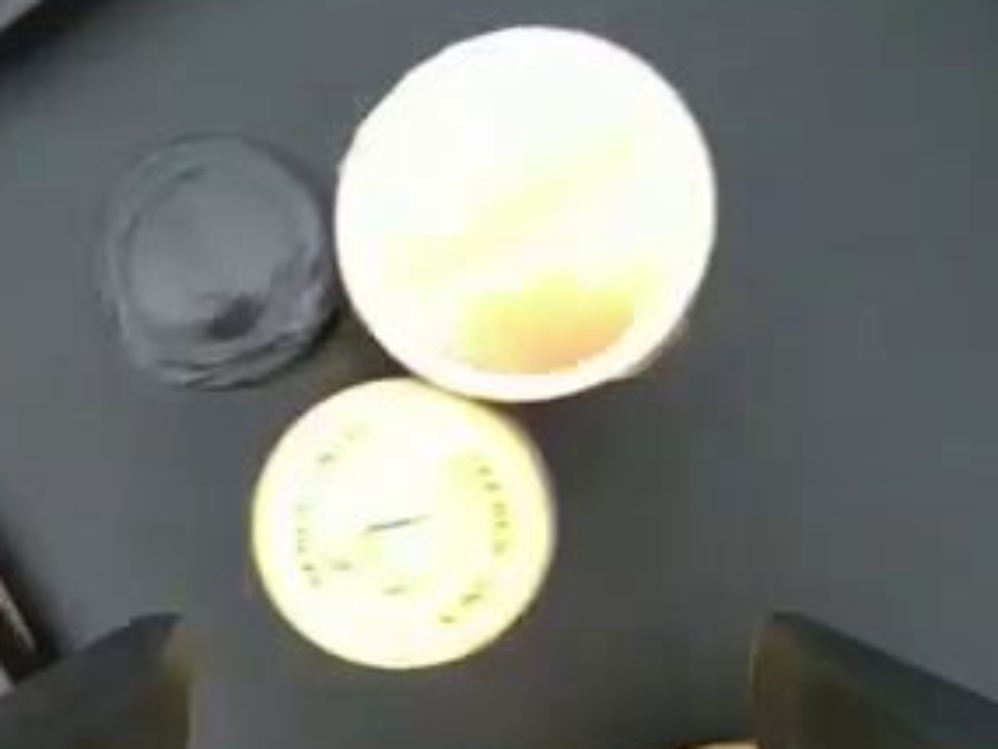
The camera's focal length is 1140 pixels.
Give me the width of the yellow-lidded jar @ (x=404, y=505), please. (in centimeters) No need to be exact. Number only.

5

